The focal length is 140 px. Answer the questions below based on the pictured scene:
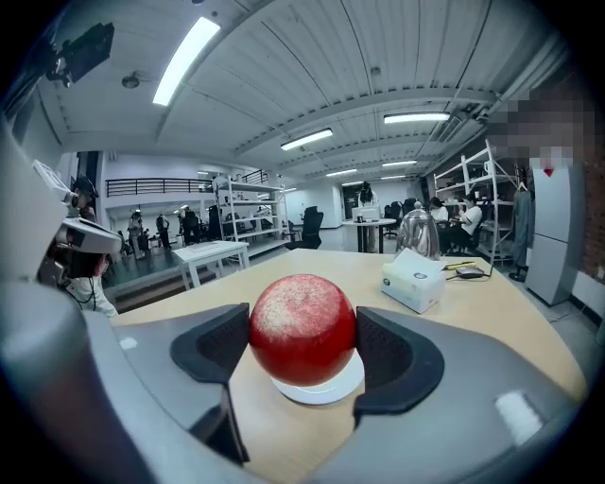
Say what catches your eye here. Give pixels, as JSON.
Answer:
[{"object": "plate", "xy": [326, 388]}, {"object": "apple", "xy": [302, 328]}]

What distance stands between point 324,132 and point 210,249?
2.618 m

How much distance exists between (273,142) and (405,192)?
4.684 metres

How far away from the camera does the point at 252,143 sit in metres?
2.834

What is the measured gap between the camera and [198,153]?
8.162ft

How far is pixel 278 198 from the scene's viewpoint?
14.822ft

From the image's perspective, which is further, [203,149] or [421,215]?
[203,149]

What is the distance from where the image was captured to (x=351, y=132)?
2.835 meters

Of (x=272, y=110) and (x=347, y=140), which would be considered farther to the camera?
(x=347, y=140)

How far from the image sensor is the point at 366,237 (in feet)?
8.468

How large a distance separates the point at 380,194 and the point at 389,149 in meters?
1.660

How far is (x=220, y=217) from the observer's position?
3043mm

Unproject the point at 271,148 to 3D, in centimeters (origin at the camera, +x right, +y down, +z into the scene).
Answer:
(-86.7, -241.8, 344.7)

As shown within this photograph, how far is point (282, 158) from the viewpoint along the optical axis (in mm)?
4160

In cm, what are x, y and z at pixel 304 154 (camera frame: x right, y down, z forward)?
(2.9, -258.2, 403.4)

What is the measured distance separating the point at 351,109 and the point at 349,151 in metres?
1.898

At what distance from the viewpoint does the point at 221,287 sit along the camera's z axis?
1.511ft

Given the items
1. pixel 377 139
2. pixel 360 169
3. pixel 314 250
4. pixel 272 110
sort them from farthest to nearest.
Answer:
pixel 360 169
pixel 377 139
pixel 272 110
pixel 314 250
